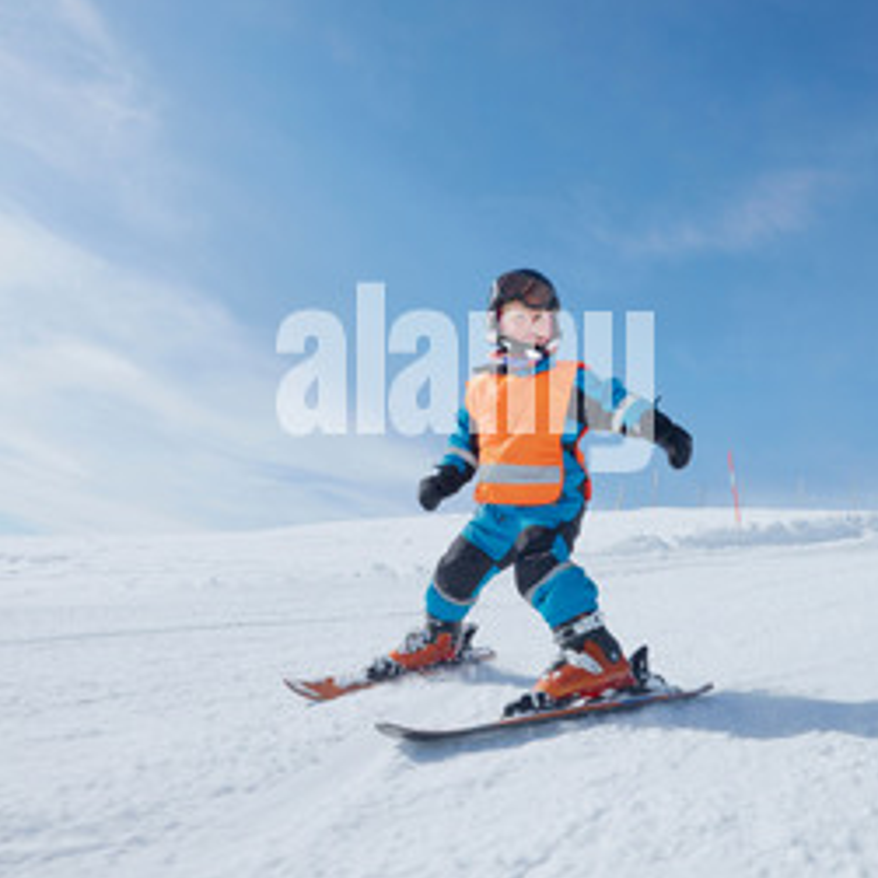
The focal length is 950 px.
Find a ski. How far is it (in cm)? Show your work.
Pixel: (543, 715)
Endpoints: (379, 732), (711, 690)
Size in pixels = √((711 − 379)² + (732 − 690)²) = 335 px
Actual size ≈ 71.9 cm
Distance = focal length × actual size ÷ size in pixels = 950 × 71.9 ÷ 335 = 203.9 cm
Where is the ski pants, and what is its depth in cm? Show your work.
Pixel: (515, 554)
Endpoints: (439, 564), (592, 582)
Size in pixels = √((592 − 439)² + (582 − 564)²) = 154 px
Actual size ≈ 39.3 cm
Distance = focal length × actual size ÷ size in pixels = 950 × 39.3 ÷ 154 = 242.4 cm
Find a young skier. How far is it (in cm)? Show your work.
Pixel: (529, 494)
Endpoints: (522, 708), (540, 274)
Size in pixels = √((540 − 522)² + (708 − 274)²) = 434 px
Actual size ≈ 112.5 cm
Distance = focal length × actual size ÷ size in pixels = 950 × 112.5 ÷ 434 = 246.3 cm
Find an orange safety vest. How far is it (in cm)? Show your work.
Pixel: (522, 435)
Endpoints: (515, 501), (526, 376)
Size in pixels = √((526 − 515)² + (501 − 376)²) = 125 px
Actual size ≈ 32.8 cm
Distance = focal length × actual size ÷ size in pixels = 950 × 32.8 ÷ 125 = 249.3 cm
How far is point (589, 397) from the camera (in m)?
2.55
